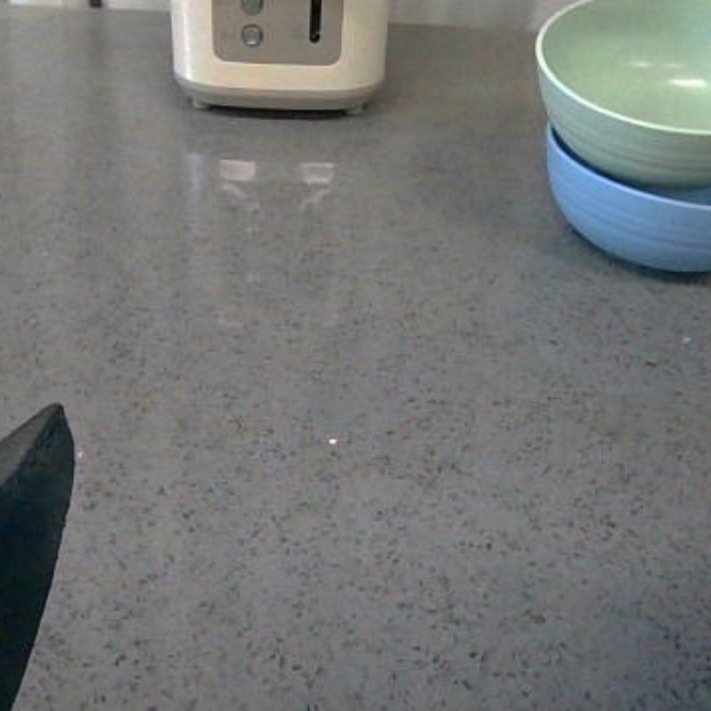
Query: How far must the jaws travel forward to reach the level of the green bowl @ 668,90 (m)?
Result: 0.365 m
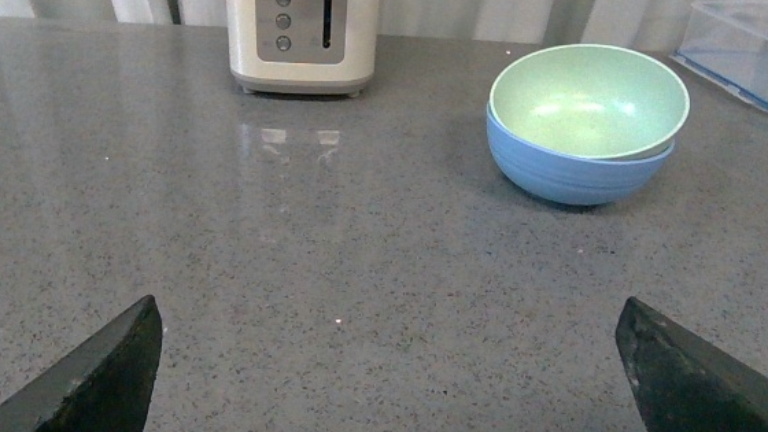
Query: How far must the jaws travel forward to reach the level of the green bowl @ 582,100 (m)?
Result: 0.357 m
